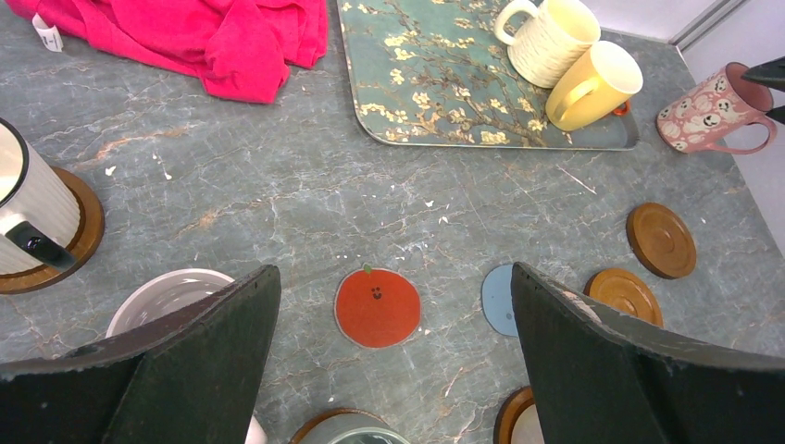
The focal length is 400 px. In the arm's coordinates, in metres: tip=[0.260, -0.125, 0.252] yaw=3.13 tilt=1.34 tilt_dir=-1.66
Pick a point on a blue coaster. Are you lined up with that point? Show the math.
Blue coaster: at (497, 295)
Spot straight below the gripper: (314, 355)
Gap right in the picture: about 0.192 m
Gap up in the picture: about 0.068 m
Picture right, in the arm's axes = (cos(yaw), sin(yaw)) = (cos(3.13), sin(3.13)) = (-1.000, 0.012)
Picture up, in the arm's axes = (-sin(yaw), cos(yaw)) = (-0.012, -1.000)
Move = gap right * picture right + gap up * picture up = 0.192 * (-1.000, 0.012) + 0.068 * (-0.012, -1.000) = (-0.193, -0.066) m
Goal = tip + move = (0.260, -0.125) + (-0.193, -0.066) = (0.067, -0.191) m
Length of the move = sqrt((-0.193)^2 + (-0.066)^2) = 0.204 m
Lined up (within 0.02 m)? 0.204 >= 0.02, so no
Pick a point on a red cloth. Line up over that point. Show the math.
Red cloth: at (227, 42)
Spot straight below the gripper: (314, 355)
Gap right in the picture: about -0.117 m
Gap up in the picture: about 0.291 m
Picture right, in the arm's axes = (cos(yaw), sin(yaw)) = (cos(3.13), sin(3.13)) = (-1.000, 0.012)
Picture up, in the arm's axes = (-sin(yaw), cos(yaw)) = (-0.012, -1.000)
Move = gap right * picture right + gap up * picture up = -0.117 * (-1.000, 0.012) + 0.291 * (-0.012, -1.000) = (0.114, -0.292) m
Goal = tip + move = (0.260, -0.125) + (0.114, -0.292) = (0.374, -0.417) m
Length of the move = sqrt(0.114^2 + (-0.292)^2) = 0.313 m
Lined up to begin with (within 0.02 m)? 0.313 >= 0.02, so no
